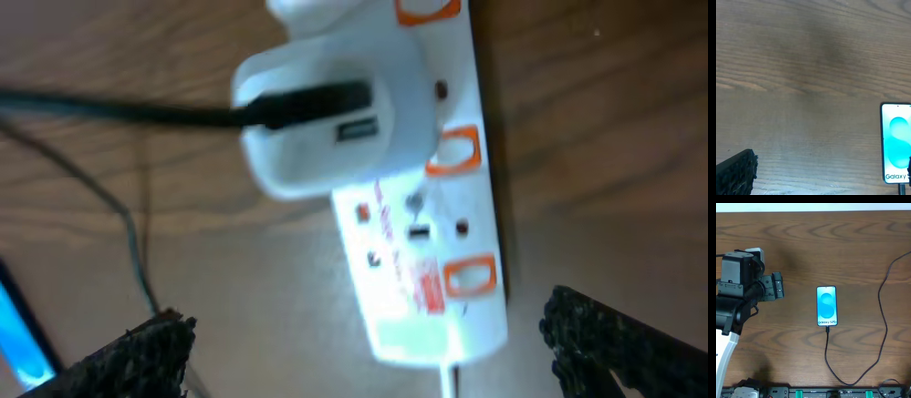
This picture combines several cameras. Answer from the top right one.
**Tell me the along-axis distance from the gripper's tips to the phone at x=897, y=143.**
Roughly 20.7 centimetres.

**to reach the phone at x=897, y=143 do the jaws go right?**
Yes

